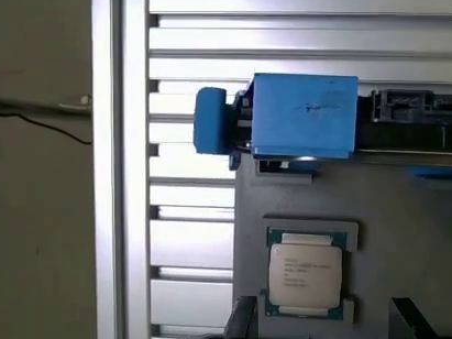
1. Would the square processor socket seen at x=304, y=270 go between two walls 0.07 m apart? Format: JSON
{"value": true}
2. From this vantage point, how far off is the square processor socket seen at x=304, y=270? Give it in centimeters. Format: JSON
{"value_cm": 25.2}
